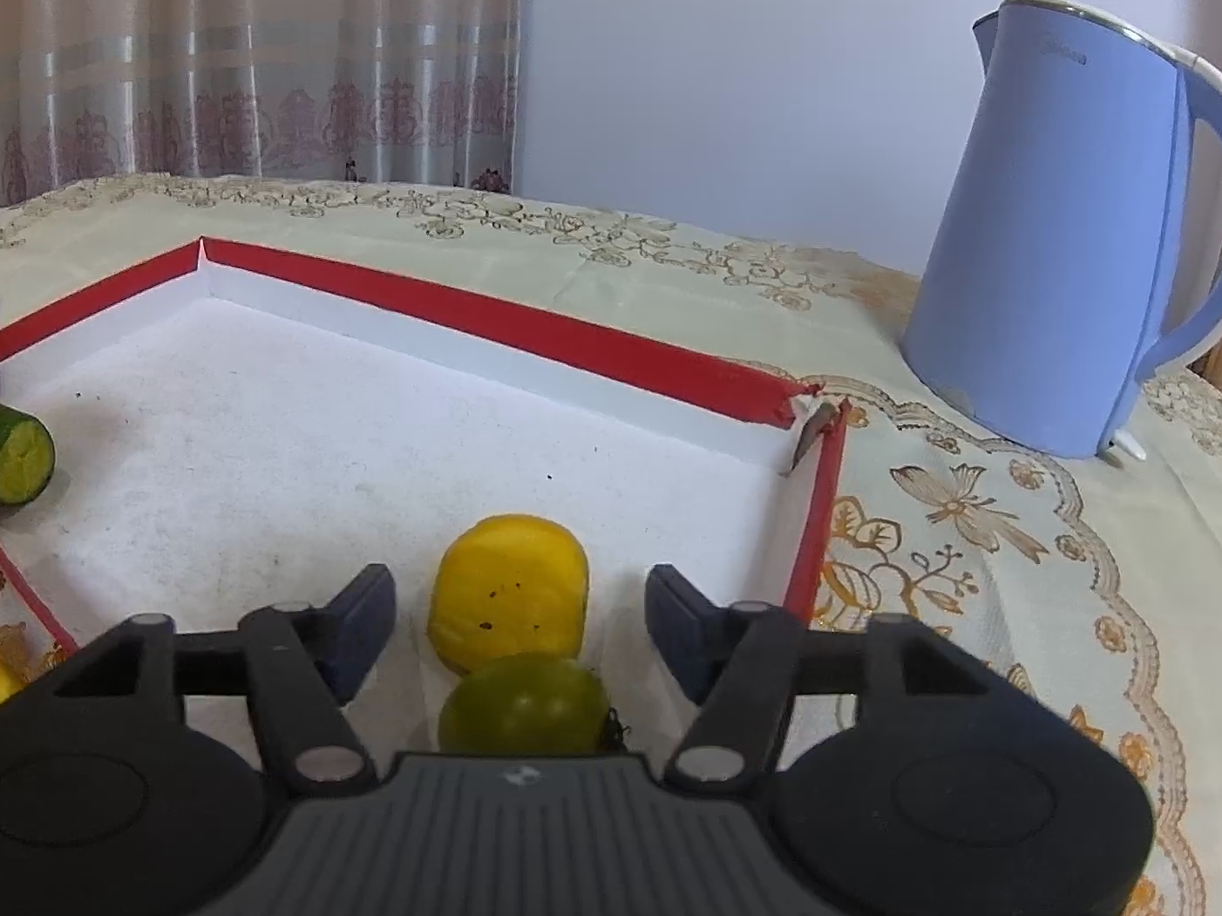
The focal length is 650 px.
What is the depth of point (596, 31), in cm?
102.1
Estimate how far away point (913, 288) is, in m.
0.43
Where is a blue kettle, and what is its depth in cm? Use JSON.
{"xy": [1041, 305], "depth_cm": 24.1}
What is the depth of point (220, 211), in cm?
48.5
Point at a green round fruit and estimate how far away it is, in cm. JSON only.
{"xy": [527, 702], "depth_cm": 11.2}
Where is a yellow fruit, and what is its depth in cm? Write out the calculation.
Location: (512, 580)
Endpoints: (431, 601), (588, 579)
Apparent size = sqrt((588 - 431)**2 + (601 - 579)**2) = 159 px
True size ~ 3.8 cm
Depth = focal length * true size / apparent size = 650 * 3.8 / 159 = 15.5 cm
